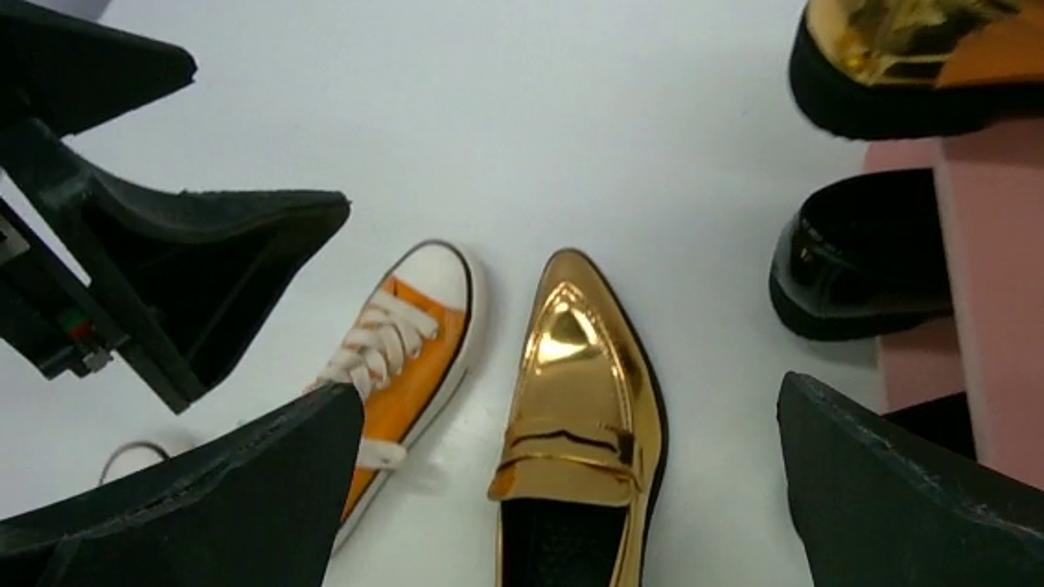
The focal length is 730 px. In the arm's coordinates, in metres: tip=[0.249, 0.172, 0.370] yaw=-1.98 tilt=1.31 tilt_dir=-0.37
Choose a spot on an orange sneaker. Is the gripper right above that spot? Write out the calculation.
Orange sneaker: pixel (407, 350)
Where the gripper would land: (676, 554)
Offset right in the picture ≈ -0.167 m
Offset up in the picture ≈ 0.127 m
Picture right, in the arm's axes = (cos(yaw), sin(yaw)) = (cos(-1.98), sin(-1.98)) = (-0.398, -0.917)
Picture up, in the arm's axes = (-sin(yaw), cos(yaw)) = (0.917, -0.398)
Move = offset right · picture right + offset up · picture up = -0.167 · (-0.398, -0.917) + 0.127 · (0.917, -0.398) = (0.183, 0.103) m
Goal = tip + move = (0.249, 0.172) + (0.183, 0.103) = (0.432, 0.275) m
Distance to move = √(0.183² + 0.103²) = 0.210 m
Lined up (within 0.02 m)? 0.210 ≥ 0.02, so no
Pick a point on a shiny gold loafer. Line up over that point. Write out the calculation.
Shiny gold loafer: pixel (575, 486)
Where the gripper would land: (676, 554)
Offset right in the picture ≈ -0.048 m
Offset up in the picture ≈ 0.028 m
Picture right, in the arm's axes = (cos(yaw), sin(yaw)) = (cos(-1.98), sin(-1.98)) = (-0.398, -0.917)
Picture up, in the arm's axes = (-sin(yaw), cos(yaw)) = (0.917, -0.398)
Move = offset right · picture right + offset up · picture up = -0.048 · (-0.398, -0.917) + 0.028 · (0.917, -0.398) = (0.045, 0.033) m
Goal = tip + move = (0.249, 0.172) + (0.045, 0.033) = (0.294, 0.205) m
Distance to move = √(0.045² + 0.033²) = 0.056 m
Lined up before moving (within 0.02 m)? 0.056 ≥ 0.02, so no
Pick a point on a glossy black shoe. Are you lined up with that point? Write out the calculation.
Glossy black shoe: pixel (857, 271)
Where the gripper would land: (676, 554)
Offset right in the picture ≈ 0.111 m
Offset up in the picture ≈ 0.130 m
Picture right, in the arm's axes = (cos(yaw), sin(yaw)) = (cos(-1.98), sin(-1.98)) = (-0.398, -0.917)
Picture up, in the arm's axes = (-sin(yaw), cos(yaw)) = (0.917, -0.398)
Move = offset right · picture right + offset up · picture up = 0.111 · (-0.398, -0.917) + 0.130 · (0.917, -0.398) = (0.075, -0.154) m
Goal = tip + move = (0.249, 0.172) + (0.075, -0.154) = (0.324, 0.018) m
Distance to move = √(0.075² + (-0.154)²) = 0.171 m
Lined up (within 0.02 m)? 0.171 ≥ 0.02, so no
